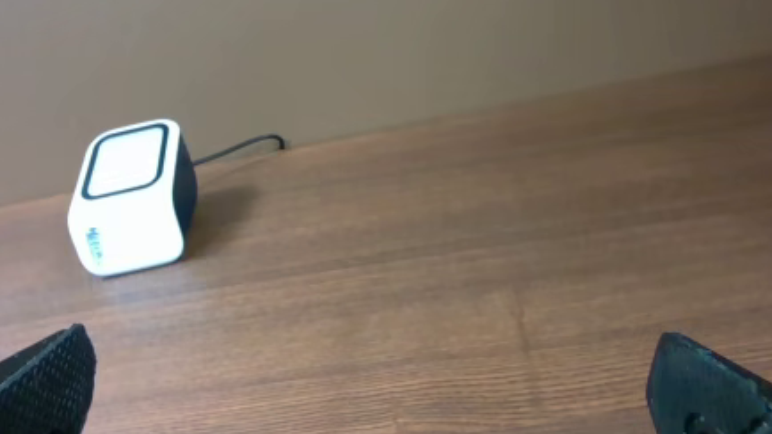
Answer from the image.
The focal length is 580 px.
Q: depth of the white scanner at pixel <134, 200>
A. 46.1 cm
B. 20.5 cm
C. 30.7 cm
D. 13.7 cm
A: A
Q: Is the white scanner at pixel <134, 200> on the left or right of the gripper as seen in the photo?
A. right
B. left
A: B
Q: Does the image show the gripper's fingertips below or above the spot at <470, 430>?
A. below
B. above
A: B
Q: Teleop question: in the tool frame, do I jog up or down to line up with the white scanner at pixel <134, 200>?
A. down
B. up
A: A
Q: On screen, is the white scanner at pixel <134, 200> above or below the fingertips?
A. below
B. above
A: B
